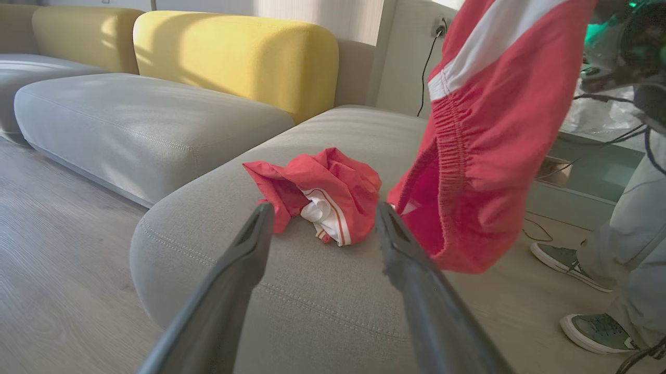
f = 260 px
Tell me by how much pixel [110, 230] is farther from the camera than the crumpled garment near [333, 181]. Round it. Reply in plain English.
Measured from the camera, pixel [110, 230] sits behind the crumpled garment near [333, 181] by 18 inches.
Tell me the distance from the viewpoint to the seat near [312, 290]. Round it. Reply in plain English.
As far as I can tell, the seat near [312, 290] is 13 inches from the camera.
nearer the camera? pixel [585, 272] or pixel [348, 195]
Reply in plain English.
Between pixel [585, 272] and pixel [348, 195], the one more in the foreground is pixel [348, 195].
